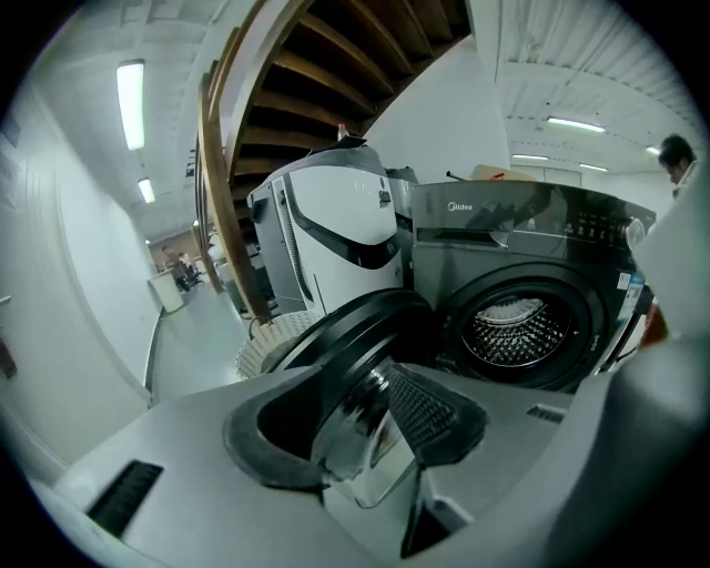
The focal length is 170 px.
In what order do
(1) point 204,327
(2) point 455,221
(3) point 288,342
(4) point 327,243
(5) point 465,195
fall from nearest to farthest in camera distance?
1. (5) point 465,195
2. (2) point 455,221
3. (4) point 327,243
4. (3) point 288,342
5. (1) point 204,327

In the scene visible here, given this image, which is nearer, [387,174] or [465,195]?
[465,195]

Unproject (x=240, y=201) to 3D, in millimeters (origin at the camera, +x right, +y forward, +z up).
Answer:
(-1098, 1303, 776)

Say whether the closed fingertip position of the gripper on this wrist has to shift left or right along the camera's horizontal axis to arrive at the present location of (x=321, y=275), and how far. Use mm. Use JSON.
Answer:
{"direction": "left", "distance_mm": 152}

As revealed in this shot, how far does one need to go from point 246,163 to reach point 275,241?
932 millimetres

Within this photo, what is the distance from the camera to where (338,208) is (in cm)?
56.8

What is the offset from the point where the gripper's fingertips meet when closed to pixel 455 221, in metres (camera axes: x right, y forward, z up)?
(0.188, 0.183, 0.177)

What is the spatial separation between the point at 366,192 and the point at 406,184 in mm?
708

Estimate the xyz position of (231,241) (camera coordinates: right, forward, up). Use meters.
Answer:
(-0.946, 1.075, 0.318)

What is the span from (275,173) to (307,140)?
3.280 ft

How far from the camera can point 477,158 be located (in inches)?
42.30

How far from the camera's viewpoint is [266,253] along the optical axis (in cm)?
79.7

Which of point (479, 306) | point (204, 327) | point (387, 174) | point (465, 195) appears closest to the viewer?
point (465, 195)

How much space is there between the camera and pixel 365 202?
1.945 feet

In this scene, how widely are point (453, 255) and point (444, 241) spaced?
0.118 ft

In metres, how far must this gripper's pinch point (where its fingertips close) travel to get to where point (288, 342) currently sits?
0.816

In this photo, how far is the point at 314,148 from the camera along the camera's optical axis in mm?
1266

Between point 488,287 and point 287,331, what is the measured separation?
838 millimetres

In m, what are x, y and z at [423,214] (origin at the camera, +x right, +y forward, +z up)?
(0.143, 0.331, 0.147)

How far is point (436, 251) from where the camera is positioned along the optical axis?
34.4cm

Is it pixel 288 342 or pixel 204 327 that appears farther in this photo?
pixel 204 327

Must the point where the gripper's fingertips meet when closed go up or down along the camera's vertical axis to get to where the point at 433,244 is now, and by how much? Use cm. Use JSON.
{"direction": "up", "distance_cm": 13.8}

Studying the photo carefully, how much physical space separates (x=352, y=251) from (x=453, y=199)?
0.395 metres

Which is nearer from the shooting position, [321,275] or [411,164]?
[321,275]

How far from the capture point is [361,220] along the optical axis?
598 mm

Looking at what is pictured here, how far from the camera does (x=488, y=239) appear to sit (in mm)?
265

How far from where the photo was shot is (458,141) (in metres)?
1.074
